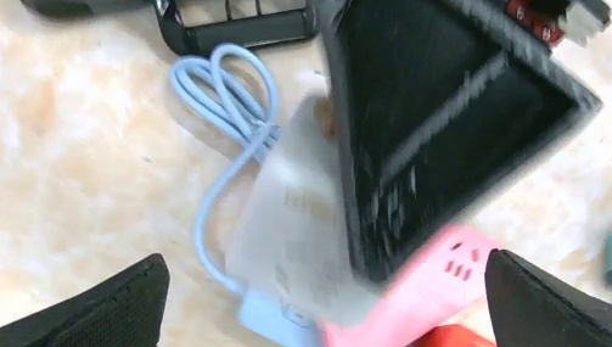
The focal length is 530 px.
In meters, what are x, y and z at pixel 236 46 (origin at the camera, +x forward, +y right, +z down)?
(0.416, -0.053, -0.098)

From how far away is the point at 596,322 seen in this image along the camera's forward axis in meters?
0.092

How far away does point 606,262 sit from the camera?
40.9 cm

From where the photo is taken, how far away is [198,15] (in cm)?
44.8

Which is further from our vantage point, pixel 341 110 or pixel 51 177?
pixel 51 177

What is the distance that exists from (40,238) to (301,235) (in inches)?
11.27

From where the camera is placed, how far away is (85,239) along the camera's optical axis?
1.257ft

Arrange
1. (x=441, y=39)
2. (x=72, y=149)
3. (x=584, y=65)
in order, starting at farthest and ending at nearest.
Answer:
(x=584, y=65) → (x=72, y=149) → (x=441, y=39)

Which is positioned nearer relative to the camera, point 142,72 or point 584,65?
point 142,72

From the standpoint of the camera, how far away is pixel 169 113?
0.424 meters

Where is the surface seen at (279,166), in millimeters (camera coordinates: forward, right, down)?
(158, -8, -2)

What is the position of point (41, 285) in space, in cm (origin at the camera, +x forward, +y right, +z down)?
(36.9, -18.3, 7.8)

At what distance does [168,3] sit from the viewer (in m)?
0.417

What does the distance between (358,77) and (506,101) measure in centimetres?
3.8

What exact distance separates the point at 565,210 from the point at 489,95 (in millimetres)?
341

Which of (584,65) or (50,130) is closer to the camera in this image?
(50,130)

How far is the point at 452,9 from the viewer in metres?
0.122

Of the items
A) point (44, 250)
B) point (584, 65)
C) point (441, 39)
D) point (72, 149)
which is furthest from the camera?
point (584, 65)

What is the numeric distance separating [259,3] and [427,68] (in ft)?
1.115

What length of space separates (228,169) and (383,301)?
140mm

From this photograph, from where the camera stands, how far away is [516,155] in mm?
132

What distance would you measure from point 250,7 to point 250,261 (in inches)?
12.93

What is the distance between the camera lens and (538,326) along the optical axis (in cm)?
10.9
